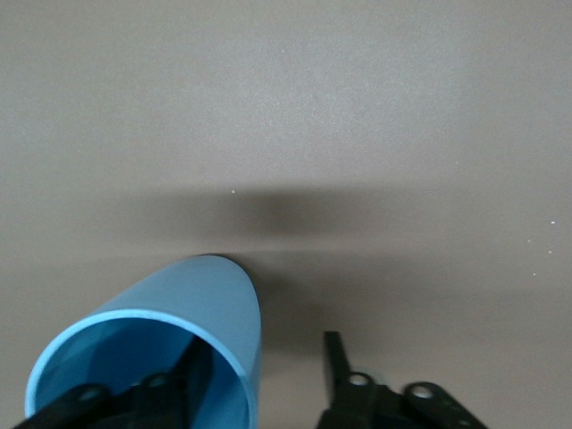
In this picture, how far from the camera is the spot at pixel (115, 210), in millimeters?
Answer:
I'd estimate 206 millimeters.
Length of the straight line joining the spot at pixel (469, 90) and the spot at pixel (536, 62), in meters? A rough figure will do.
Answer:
Close to 0.04 meters.
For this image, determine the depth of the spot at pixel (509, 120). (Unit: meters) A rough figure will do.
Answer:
Looks like 0.19 meters.
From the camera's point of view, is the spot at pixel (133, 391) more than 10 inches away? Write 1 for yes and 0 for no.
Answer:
0
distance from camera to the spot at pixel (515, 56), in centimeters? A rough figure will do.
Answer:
18 centimeters.
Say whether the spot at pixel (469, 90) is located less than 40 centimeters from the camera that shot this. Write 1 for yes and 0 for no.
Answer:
1
